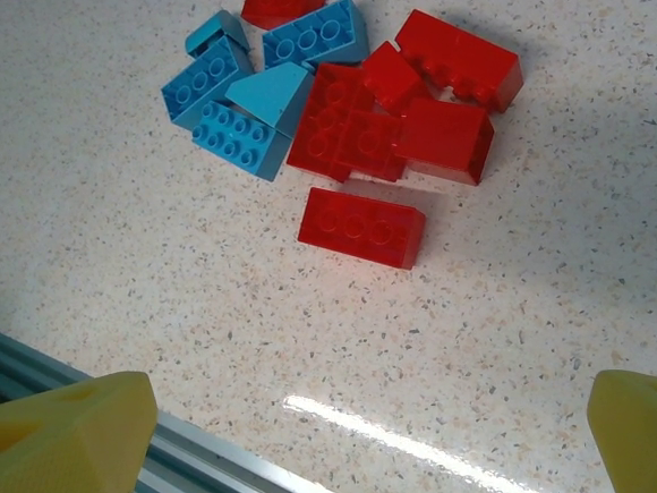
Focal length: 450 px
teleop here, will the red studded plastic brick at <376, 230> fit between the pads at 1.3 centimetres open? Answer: No
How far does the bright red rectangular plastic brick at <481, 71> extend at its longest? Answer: The true length of the bright red rectangular plastic brick at <481, 71>, not its pixel size, is 6.9 centimetres.
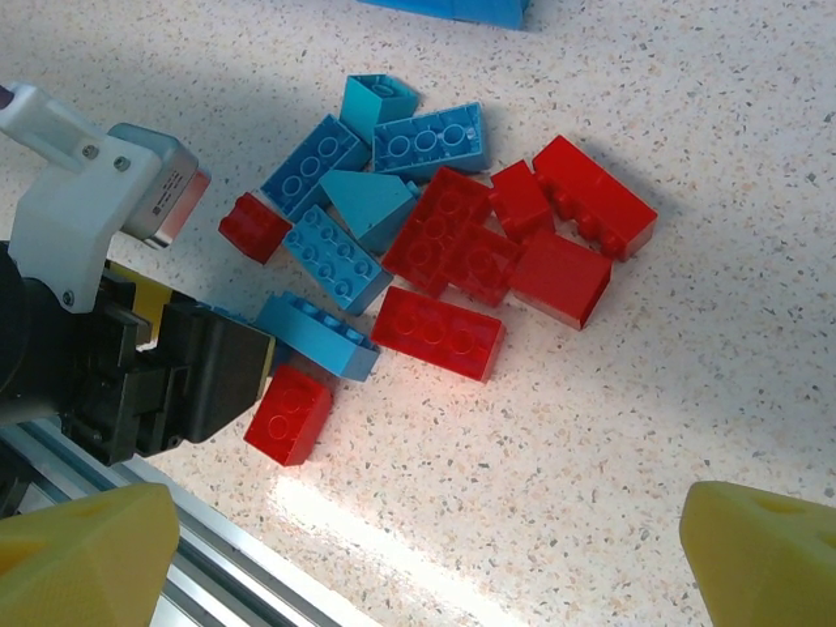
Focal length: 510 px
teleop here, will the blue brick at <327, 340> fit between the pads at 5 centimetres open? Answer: Yes
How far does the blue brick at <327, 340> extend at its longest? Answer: The true length of the blue brick at <327, 340>, not its pixel size, is 6.9 centimetres.
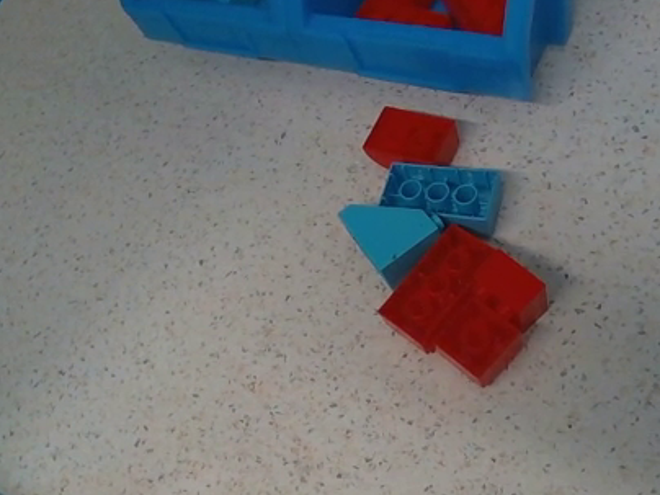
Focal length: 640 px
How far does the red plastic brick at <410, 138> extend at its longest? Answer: The true length of the red plastic brick at <410, 138>, not its pixel size, is 5.3 centimetres.
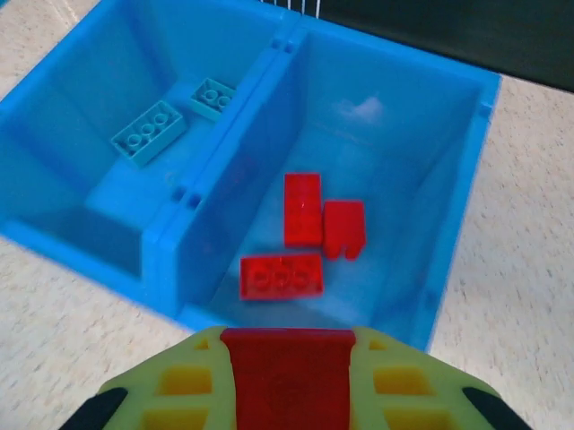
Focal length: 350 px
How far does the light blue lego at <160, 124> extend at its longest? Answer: The true length of the light blue lego at <160, 124>, not its pixel size, is 6.6 centimetres.
